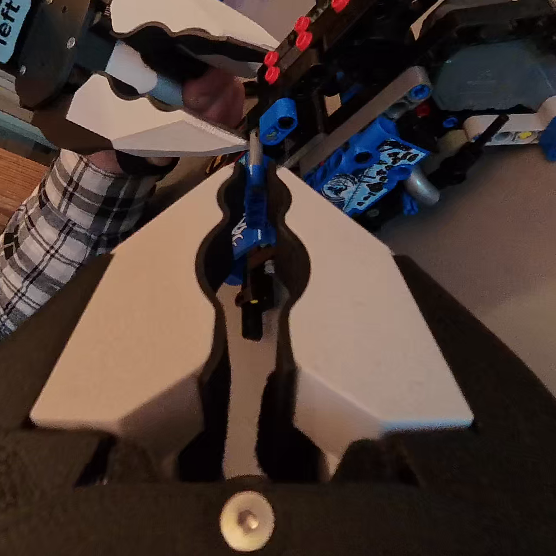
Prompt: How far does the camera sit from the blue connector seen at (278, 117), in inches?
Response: 5.3 inches or so.

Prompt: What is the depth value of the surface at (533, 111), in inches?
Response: I'd say 5.6 inches.

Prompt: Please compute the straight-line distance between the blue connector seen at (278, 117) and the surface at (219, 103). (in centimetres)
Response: Roughly 12.3 centimetres in a straight line.

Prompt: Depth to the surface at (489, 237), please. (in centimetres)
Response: Its depth is about 16.8 centimetres.

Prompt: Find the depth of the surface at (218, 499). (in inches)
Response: 2.2 inches, roughly.

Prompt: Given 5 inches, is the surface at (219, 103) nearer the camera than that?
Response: no

